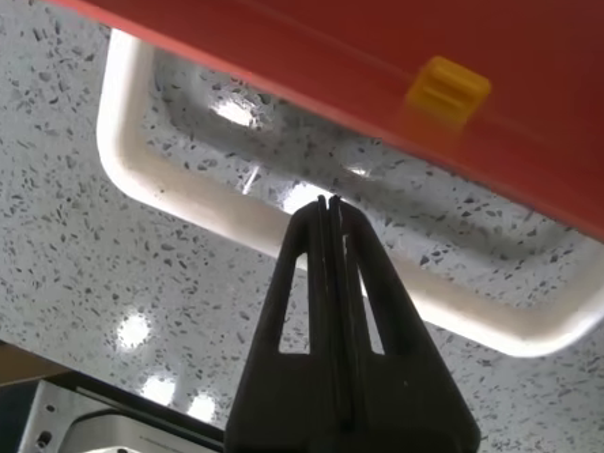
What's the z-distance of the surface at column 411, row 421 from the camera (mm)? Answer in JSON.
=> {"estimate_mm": 68}
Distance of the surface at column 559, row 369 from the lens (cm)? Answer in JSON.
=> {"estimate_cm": 18.5}
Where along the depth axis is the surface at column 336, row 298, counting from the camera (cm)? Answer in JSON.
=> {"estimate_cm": 9.1}
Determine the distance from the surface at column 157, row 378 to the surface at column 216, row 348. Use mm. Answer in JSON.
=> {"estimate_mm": 40}
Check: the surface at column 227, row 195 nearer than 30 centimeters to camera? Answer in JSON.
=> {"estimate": true}
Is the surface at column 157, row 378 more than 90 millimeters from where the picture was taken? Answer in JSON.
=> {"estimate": true}
